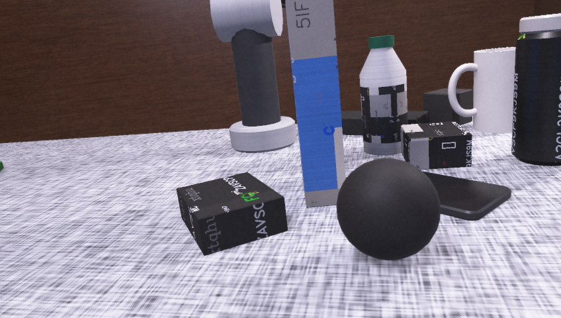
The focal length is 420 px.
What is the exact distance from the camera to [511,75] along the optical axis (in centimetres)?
52.9

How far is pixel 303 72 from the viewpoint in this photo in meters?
0.35

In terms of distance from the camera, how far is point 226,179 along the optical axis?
1.267ft

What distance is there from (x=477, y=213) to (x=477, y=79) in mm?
307

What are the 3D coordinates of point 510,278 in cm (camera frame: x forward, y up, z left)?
(24.4, -7.0, -13.4)

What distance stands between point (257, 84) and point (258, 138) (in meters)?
0.07

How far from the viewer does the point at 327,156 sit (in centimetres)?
36.6

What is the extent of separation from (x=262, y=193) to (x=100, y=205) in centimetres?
21.1

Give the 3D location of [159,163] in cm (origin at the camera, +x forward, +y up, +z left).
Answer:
(59.8, -0.6, 17.4)

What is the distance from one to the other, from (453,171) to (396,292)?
0.23 metres

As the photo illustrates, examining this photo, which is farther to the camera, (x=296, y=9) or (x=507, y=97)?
(x=507, y=97)

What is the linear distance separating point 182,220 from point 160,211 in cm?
4.2

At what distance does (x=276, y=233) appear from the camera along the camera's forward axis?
13.11 inches

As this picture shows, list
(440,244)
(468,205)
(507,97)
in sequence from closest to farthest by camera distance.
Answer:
(440,244)
(468,205)
(507,97)

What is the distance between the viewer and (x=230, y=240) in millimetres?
318

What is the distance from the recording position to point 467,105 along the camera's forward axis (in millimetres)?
619

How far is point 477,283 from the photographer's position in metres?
0.24

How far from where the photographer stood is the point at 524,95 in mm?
411

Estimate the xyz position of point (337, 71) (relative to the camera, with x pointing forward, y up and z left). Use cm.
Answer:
(34.6, 7.3, -4.7)

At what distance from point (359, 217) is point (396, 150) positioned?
10.98 inches

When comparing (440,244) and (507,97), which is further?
(507,97)

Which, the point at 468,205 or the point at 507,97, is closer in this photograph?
the point at 468,205

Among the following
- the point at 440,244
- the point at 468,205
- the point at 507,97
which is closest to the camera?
the point at 440,244
